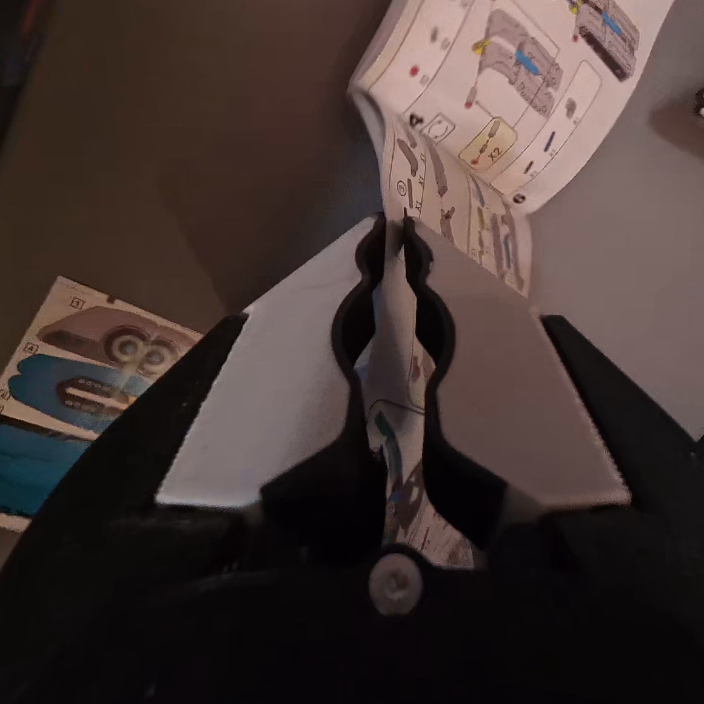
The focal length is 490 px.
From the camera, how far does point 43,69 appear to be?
0.587ft

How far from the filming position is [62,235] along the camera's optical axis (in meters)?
0.209

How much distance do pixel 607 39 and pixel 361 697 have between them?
0.894ft

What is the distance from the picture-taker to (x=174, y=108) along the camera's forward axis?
0.628 feet

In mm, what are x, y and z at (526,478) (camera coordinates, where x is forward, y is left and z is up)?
(68, -24, -16)

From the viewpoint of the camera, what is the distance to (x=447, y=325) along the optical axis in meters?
0.095

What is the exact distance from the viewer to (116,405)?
253mm

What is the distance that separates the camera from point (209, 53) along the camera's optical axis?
18.2 cm

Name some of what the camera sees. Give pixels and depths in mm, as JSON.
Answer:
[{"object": "sticker sheet", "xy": [59, 398], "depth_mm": 245}]

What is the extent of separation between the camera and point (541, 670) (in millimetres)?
50

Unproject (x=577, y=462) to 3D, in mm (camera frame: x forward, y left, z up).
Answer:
(69, -32, -15)

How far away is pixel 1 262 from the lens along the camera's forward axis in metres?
0.210
